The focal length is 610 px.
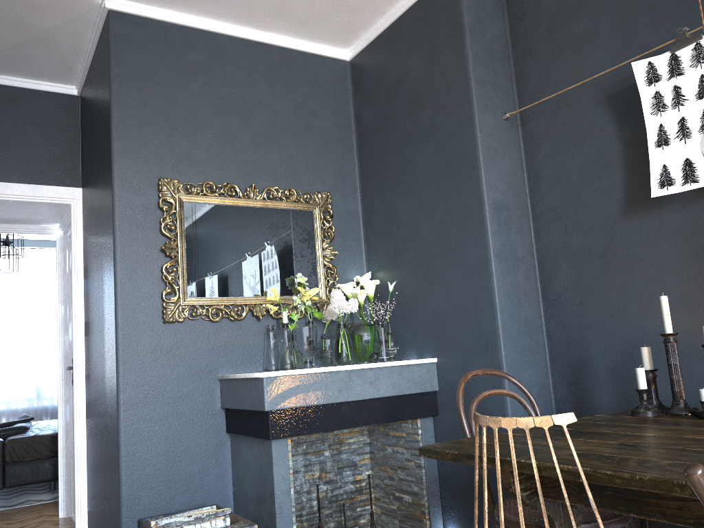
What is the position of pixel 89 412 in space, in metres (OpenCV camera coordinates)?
(-1.61, 0.85, 3.74)

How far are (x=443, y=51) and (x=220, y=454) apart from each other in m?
2.42

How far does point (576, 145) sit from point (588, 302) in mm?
735

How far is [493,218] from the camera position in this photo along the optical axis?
2940 mm

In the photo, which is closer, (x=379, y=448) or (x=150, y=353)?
(x=150, y=353)

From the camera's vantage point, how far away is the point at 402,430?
10.9ft

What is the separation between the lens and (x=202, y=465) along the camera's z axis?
3.13 m

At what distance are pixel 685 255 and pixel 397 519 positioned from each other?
79.1 inches

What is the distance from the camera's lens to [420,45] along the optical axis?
337 centimetres

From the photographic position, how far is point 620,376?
2639 millimetres

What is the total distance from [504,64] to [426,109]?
0.46m

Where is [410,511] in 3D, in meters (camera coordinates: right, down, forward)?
(0.31, 1.27, 3.25)

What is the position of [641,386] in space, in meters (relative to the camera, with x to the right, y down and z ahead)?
(1.01, 0.39, 2.12)

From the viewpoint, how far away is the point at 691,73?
7.49 ft

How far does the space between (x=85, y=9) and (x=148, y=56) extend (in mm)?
428

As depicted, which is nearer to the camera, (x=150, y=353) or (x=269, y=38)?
(x=150, y=353)

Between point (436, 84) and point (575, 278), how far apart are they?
1.26 m

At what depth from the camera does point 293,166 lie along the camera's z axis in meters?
3.69

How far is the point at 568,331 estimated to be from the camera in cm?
287

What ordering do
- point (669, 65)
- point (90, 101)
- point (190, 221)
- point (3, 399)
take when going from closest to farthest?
point (669, 65)
point (190, 221)
point (90, 101)
point (3, 399)

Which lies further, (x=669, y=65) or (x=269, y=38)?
(x=269, y=38)

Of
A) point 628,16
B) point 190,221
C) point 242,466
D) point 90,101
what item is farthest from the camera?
point 90,101

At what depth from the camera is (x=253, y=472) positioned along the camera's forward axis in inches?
116
